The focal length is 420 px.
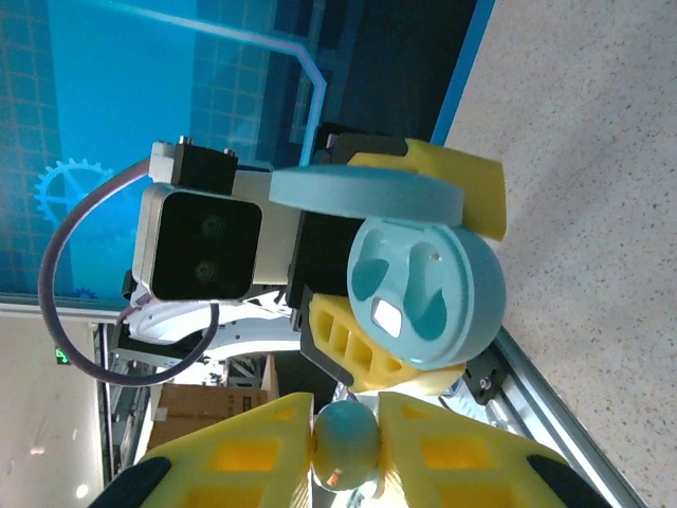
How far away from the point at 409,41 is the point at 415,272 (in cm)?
66.5

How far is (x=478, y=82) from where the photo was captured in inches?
23.72

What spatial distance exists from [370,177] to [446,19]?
27.63 inches

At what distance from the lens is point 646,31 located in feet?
1.162

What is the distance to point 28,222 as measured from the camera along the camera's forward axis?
0.698 metres

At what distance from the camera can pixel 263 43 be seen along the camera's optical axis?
0.632 meters

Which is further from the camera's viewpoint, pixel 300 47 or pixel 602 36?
pixel 300 47

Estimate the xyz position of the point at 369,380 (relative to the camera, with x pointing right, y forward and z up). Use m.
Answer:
(0.010, 0.134, -0.040)

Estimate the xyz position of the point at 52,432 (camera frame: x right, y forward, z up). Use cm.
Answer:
(-269.1, 383.1, -162.8)

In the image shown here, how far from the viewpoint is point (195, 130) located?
67.7 cm

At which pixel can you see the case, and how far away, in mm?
(423, 291), 110 mm

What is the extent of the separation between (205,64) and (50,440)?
14.868ft

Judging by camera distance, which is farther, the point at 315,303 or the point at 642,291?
the point at 642,291

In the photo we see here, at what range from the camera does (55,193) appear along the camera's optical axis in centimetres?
68.3

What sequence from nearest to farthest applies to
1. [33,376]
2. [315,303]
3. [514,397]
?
[315,303] → [514,397] → [33,376]

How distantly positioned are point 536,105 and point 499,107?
7.3 cm

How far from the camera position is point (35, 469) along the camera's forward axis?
3650 millimetres

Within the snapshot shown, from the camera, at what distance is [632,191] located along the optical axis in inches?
13.79
